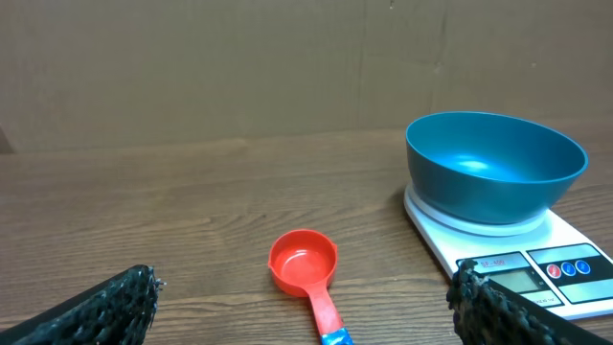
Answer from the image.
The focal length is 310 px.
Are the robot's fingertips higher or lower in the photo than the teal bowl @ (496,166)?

In the photo, the robot's fingertips appear lower than the teal bowl @ (496,166).

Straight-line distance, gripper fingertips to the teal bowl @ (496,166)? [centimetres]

Close to 37.9 cm.

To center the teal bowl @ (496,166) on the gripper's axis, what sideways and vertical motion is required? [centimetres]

Shift 23.7 cm right and 9.0 cm down.

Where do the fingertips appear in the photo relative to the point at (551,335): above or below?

In the photo, the fingertips are above the point at (551,335).

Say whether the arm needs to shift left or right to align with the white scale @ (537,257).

The white scale @ (537,257)? right.

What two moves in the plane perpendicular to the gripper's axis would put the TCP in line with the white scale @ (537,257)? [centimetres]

Move 21.8 cm right and 12.7 cm down.

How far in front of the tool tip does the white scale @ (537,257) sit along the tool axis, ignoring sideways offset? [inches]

Something like 6.2 in.

